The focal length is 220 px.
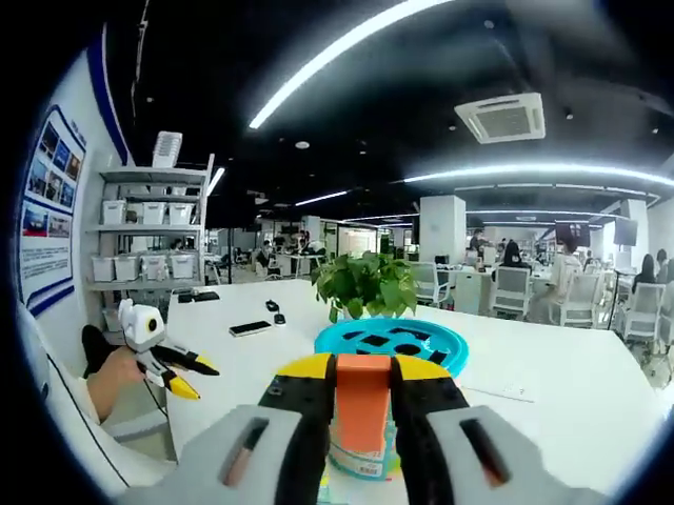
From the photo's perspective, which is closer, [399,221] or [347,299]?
[347,299]

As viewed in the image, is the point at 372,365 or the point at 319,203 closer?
the point at 372,365

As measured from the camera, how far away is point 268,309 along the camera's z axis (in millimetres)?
1026

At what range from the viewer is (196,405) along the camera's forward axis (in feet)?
0.941

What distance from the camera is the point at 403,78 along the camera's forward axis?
63.58 inches

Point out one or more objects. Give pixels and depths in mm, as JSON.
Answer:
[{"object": "orange block", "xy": [362, 406], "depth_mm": 102}]

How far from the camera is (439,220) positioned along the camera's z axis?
18.376ft

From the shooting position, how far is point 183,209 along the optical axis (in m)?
1.794

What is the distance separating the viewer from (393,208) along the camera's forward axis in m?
5.954

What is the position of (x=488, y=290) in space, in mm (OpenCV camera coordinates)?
(1908, 485, 2726)

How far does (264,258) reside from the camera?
20.252 ft

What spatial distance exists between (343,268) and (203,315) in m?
0.723

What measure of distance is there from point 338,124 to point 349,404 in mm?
3146

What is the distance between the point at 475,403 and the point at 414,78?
2.439 m

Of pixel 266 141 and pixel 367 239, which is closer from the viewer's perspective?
pixel 266 141

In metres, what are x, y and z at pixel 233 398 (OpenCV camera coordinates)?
(-0.262, 0.305, 0.350)

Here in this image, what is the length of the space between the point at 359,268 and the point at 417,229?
18.852ft

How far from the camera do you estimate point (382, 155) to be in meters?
3.490
